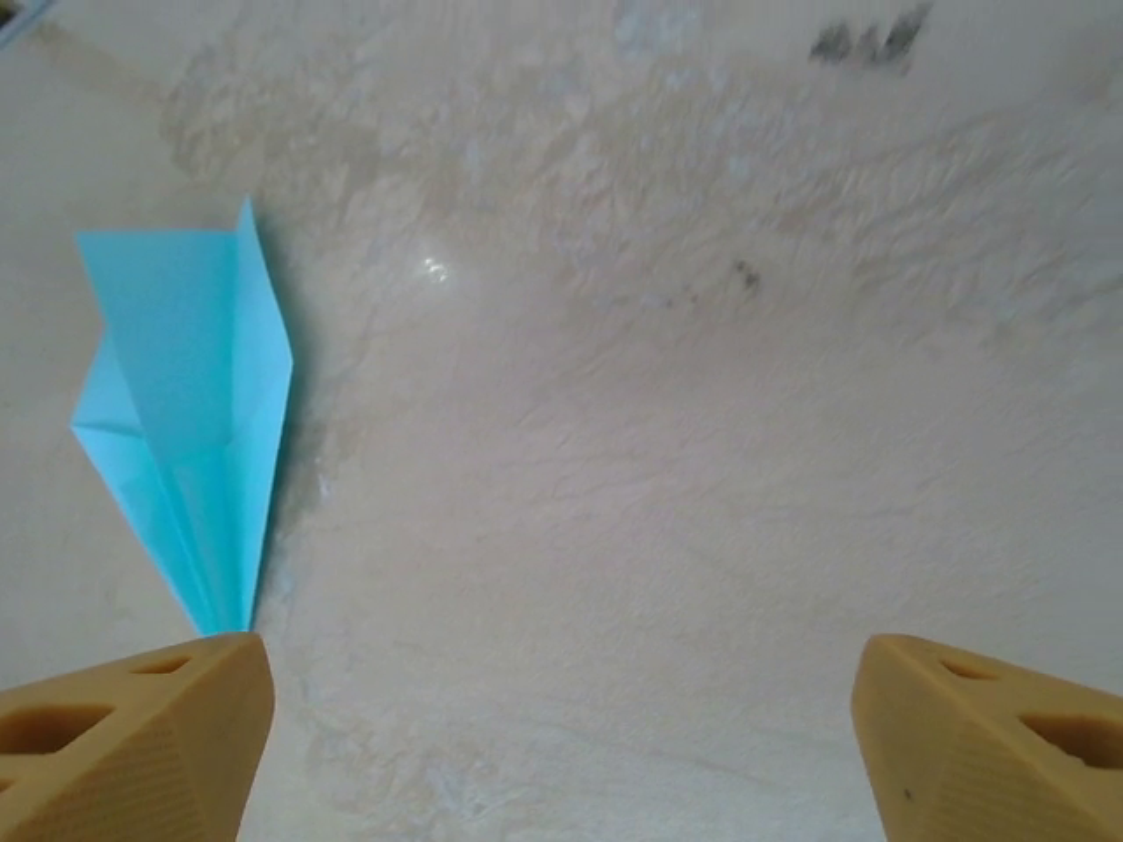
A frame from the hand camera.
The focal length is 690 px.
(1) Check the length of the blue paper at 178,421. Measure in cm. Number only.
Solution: 15.8
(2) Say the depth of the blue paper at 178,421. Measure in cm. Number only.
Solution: 29.2
